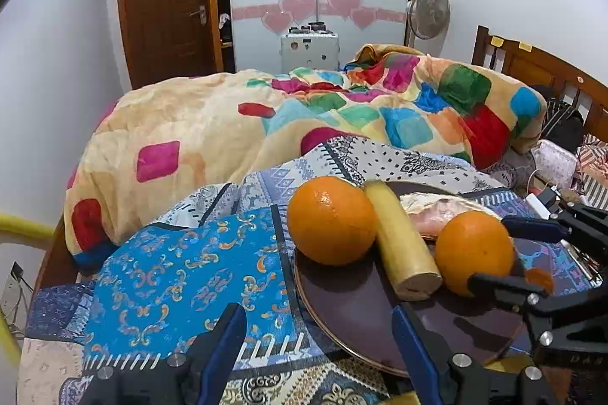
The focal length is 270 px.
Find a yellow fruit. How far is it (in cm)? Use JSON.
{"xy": [332, 221], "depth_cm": 16.6}
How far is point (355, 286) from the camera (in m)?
0.190
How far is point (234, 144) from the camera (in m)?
0.424
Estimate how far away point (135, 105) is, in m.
0.455
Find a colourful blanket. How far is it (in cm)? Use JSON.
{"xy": [172, 138], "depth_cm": 42.4}
